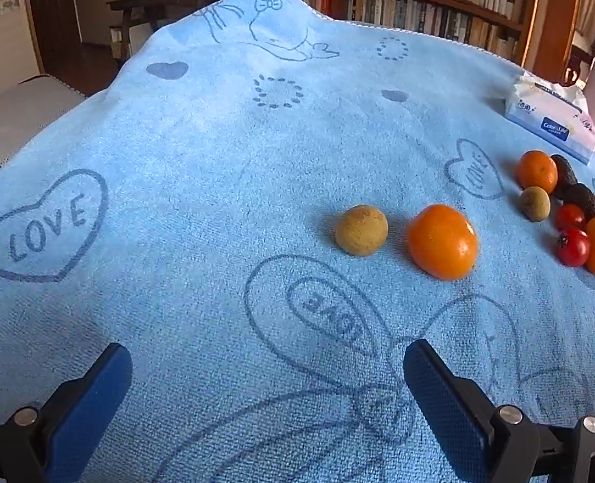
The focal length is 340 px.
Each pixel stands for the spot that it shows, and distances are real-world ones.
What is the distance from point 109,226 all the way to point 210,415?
10.4 cm

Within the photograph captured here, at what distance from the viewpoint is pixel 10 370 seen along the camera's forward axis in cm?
9.4

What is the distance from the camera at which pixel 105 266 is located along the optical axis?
0.140m

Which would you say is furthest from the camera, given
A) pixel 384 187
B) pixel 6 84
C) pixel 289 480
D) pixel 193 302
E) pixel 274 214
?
pixel 6 84

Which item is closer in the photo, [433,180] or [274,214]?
[274,214]

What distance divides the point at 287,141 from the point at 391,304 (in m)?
0.143

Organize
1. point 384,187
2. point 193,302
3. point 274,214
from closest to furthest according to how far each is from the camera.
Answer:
point 193,302 → point 274,214 → point 384,187

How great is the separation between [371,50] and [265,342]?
427 millimetres

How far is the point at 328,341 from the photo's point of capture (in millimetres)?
143

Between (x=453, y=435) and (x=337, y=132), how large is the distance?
23.3 centimetres

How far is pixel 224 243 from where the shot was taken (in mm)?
172

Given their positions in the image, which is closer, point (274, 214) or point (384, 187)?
point (274, 214)

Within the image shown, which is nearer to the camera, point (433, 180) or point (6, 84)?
point (433, 180)

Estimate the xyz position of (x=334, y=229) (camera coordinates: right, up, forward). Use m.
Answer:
(0.021, 0.007, 0.190)

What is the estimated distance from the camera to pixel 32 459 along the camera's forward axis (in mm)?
42

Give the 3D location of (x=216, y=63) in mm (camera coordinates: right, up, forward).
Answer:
(-68, 158, 264)

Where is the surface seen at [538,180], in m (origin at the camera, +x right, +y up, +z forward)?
(0.198, 0.050, 0.222)

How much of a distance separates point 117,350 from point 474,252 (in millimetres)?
169

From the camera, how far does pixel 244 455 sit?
10.6 cm

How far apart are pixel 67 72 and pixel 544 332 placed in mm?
3805

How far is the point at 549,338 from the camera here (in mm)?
148

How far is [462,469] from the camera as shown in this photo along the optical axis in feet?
0.210

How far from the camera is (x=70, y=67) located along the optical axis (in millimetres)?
2608
